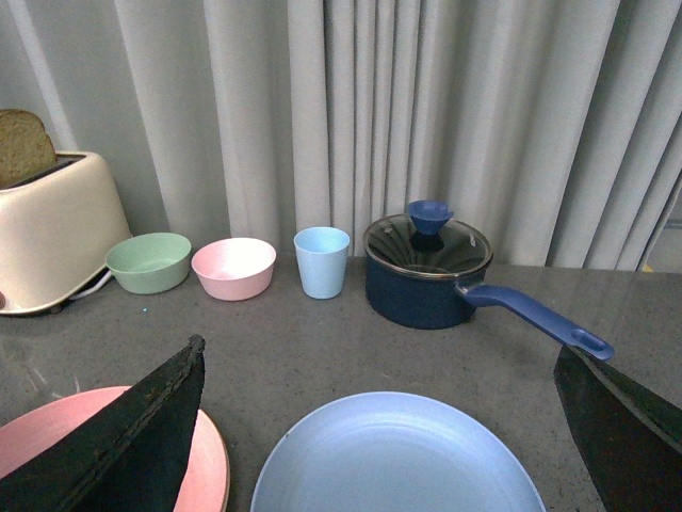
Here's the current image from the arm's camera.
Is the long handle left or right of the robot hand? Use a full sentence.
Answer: In this image, the long handle sits on the gripper's right.
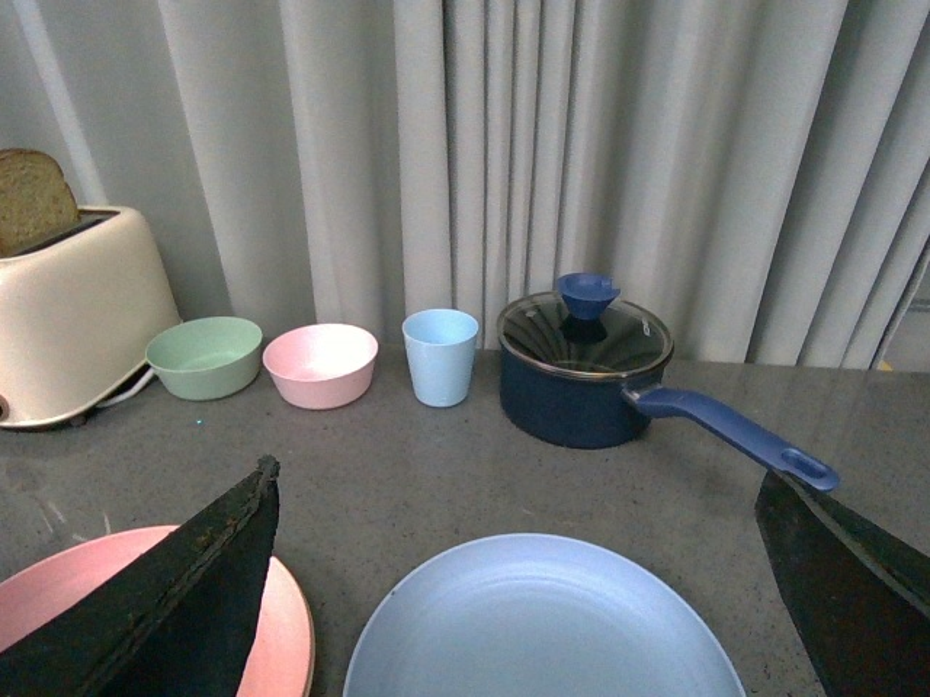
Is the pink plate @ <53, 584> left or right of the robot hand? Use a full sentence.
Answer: In this image, the pink plate @ <53, 584> sits on the gripper's left.
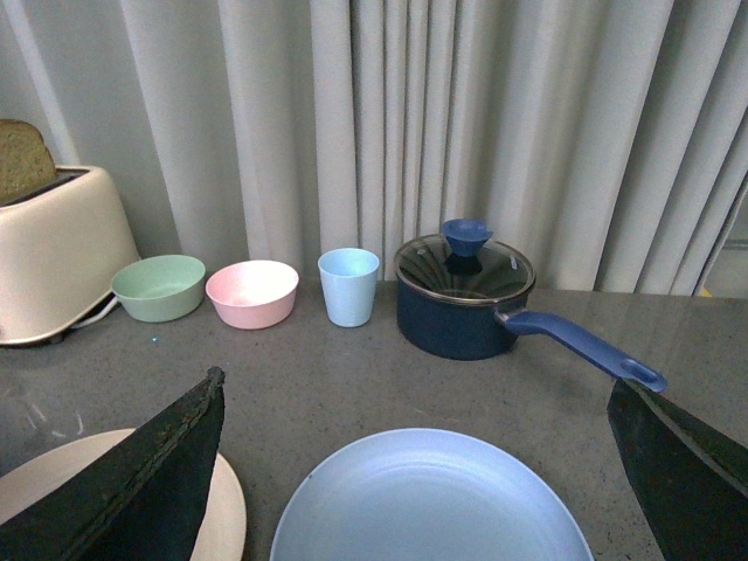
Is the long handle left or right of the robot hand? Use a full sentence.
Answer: In this image, the long handle sits on the gripper's right.
